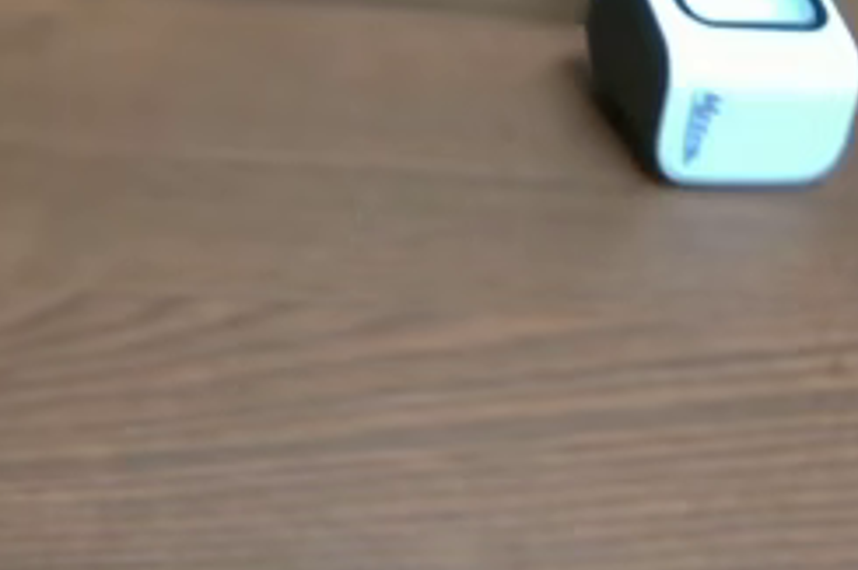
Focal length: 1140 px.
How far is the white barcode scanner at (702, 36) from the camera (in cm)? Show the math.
Physical size ≈ 11.5 cm
Endpoints: (586, 36), (849, 36)
Apparent size = 849 - 586 = 263 px
Depth = focal length · physical size / apparent size = 1140 · 11.5 / 263 = 49.8 cm
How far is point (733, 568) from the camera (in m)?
0.313
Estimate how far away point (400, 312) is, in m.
0.386
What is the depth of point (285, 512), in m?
0.308
